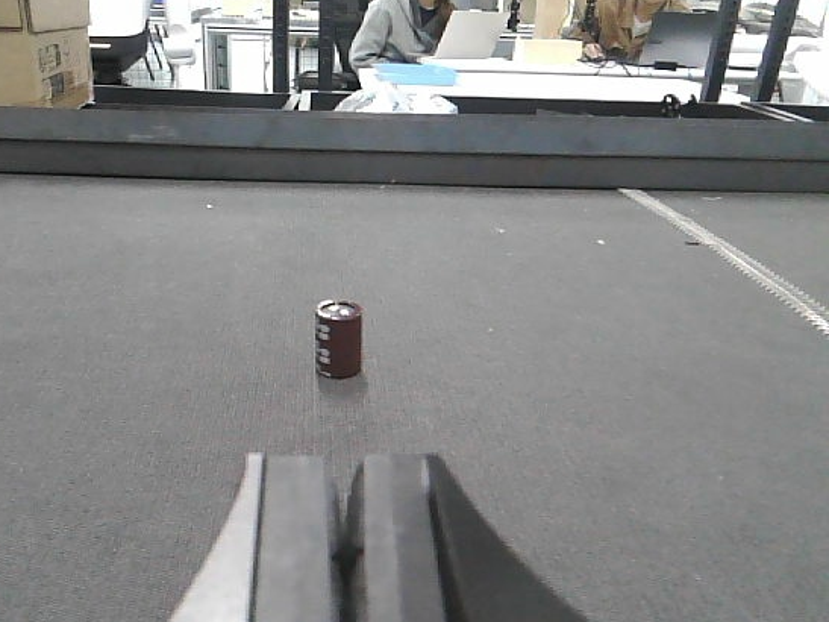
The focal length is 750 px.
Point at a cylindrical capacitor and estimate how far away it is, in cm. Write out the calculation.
Position in the image: (338, 316)
Opposite edges: (338, 301), (338, 376)
Span in the image = 376 - 301 = 75 px
Real span ~ 4.7 cm
Distance = focal length * real span / span in the image = 750 * 4.7 / 75 = 47.0 cm
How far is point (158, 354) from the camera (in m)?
0.486
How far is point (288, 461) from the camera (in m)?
0.107
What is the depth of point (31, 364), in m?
0.469
